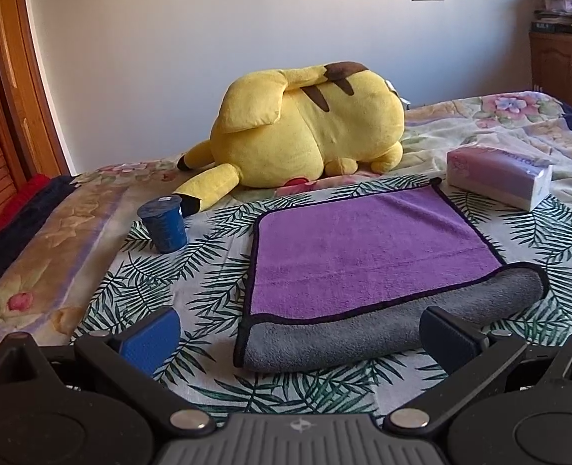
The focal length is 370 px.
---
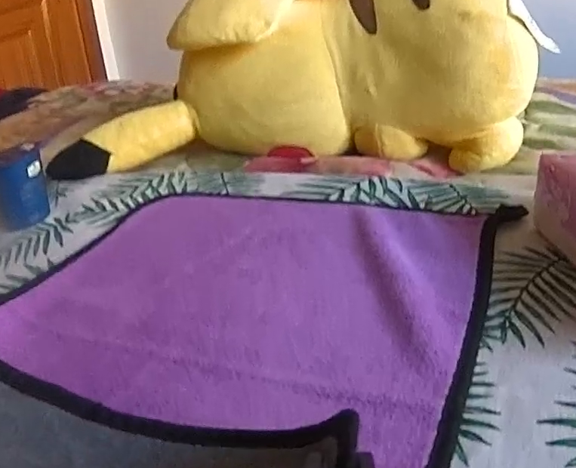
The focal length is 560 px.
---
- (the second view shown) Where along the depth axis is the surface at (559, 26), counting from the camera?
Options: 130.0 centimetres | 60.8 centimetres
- 130.0 centimetres
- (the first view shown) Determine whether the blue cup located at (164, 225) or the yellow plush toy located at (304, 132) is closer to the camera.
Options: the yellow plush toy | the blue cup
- the blue cup
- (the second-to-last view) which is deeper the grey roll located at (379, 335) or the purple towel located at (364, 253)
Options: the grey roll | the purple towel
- the purple towel
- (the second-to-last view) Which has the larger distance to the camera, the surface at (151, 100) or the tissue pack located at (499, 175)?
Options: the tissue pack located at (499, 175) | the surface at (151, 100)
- the surface at (151, 100)
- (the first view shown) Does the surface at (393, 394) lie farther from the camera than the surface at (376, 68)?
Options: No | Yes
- No
